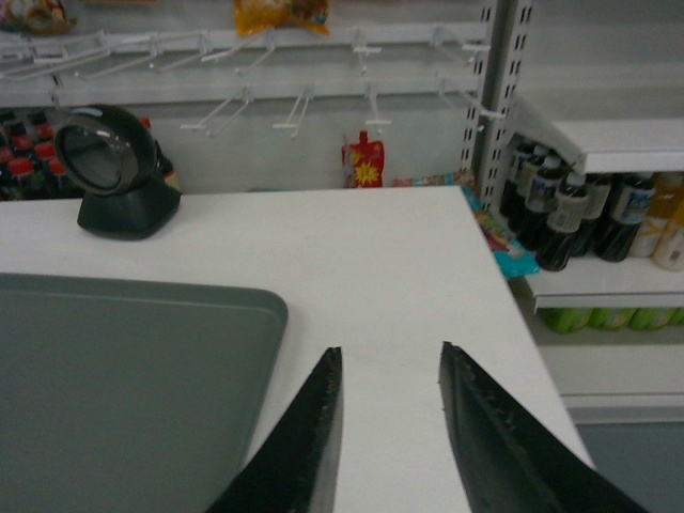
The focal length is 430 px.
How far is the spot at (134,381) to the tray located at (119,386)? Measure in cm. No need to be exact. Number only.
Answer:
1
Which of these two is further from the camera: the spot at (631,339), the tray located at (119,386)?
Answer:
spot at (631,339)
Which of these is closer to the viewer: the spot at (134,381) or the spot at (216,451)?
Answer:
spot at (216,451)
